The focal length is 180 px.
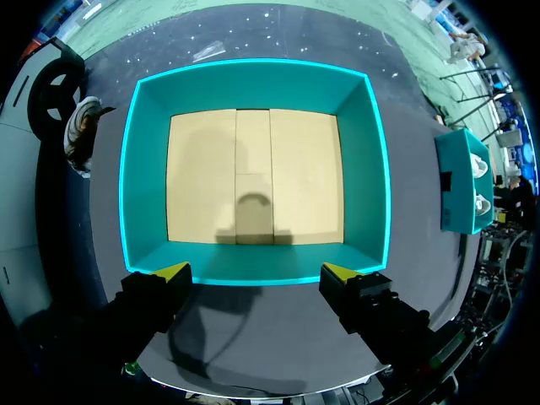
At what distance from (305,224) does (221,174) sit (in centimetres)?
18.4

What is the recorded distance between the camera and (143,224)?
0.237 meters

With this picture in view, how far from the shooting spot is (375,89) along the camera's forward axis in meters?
0.335

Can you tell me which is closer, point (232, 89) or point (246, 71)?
point (246, 71)

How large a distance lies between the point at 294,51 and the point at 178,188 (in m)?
0.429

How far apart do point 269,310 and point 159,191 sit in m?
0.329

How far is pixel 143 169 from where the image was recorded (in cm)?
23.8

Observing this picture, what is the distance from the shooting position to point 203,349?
1.082 ft

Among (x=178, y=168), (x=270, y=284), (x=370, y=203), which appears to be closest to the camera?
(x=270, y=284)

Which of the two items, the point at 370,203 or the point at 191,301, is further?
the point at 191,301

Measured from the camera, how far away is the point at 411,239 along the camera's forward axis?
1.130ft

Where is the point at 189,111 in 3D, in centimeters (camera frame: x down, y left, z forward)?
(-18.6, 15.4, 31.2)

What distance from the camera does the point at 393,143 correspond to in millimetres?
339

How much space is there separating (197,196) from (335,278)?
0.294 metres

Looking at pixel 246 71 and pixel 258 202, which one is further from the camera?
pixel 258 202

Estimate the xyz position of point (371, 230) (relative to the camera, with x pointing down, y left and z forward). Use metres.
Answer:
(0.044, -0.164, 0.235)

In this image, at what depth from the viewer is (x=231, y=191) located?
32.3 cm

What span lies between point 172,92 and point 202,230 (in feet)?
0.859

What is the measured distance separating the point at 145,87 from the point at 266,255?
13.56 inches

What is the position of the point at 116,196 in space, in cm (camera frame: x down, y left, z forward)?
(-1.4, 34.9, 31.8)

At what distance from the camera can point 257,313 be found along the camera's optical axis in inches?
13.10

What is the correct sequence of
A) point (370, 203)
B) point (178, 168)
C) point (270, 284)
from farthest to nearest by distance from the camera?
point (178, 168), point (370, 203), point (270, 284)

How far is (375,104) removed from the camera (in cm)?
19.8
